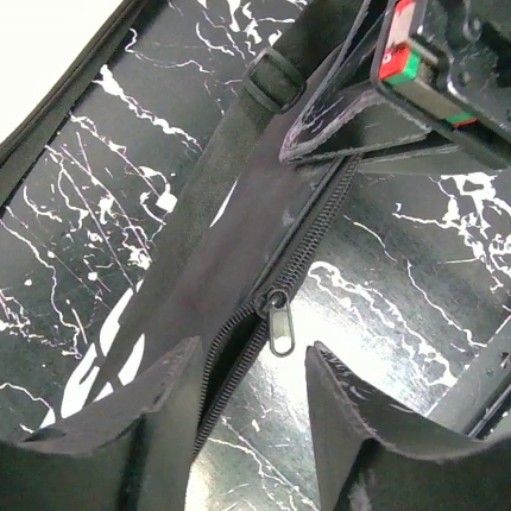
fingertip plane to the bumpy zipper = 0.02 m
